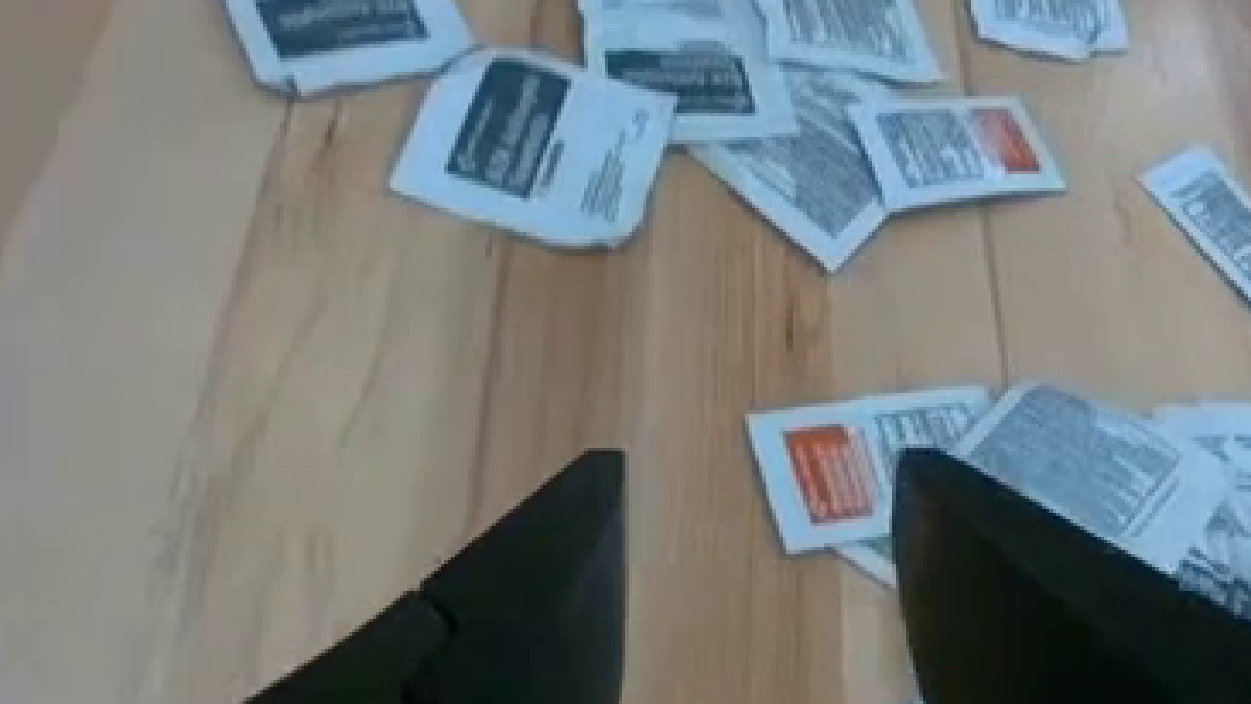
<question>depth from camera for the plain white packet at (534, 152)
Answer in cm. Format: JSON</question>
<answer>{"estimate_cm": 26.1}</answer>
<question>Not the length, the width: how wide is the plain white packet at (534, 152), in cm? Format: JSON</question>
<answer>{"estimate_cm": 5.7}</answer>
